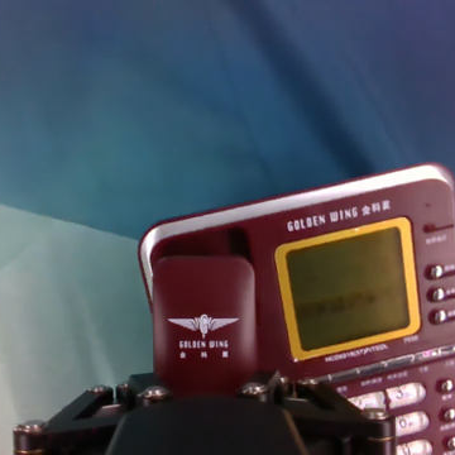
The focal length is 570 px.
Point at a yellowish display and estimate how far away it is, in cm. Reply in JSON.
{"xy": [348, 277], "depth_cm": 30.0}
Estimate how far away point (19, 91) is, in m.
0.339
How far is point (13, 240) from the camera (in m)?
0.343
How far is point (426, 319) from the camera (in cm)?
31.2
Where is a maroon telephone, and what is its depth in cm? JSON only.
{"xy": [302, 282], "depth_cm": 29.7}
